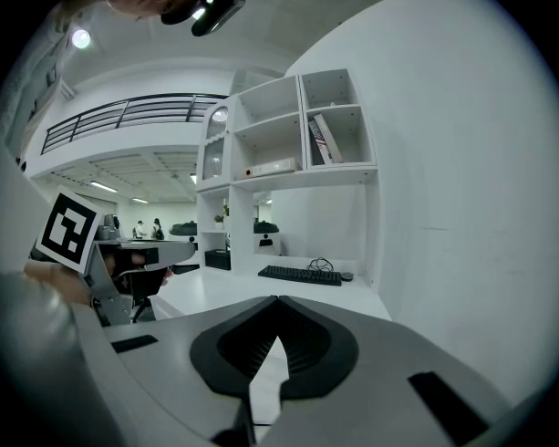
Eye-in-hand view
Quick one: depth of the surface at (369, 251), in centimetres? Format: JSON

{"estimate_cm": 60.0}

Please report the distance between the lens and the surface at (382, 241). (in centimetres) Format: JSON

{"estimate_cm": 47.0}

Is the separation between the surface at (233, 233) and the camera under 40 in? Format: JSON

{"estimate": true}

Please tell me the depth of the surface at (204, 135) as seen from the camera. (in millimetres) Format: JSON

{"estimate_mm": 803}

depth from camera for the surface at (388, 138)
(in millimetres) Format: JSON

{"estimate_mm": 573}

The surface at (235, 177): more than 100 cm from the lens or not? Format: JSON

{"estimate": false}

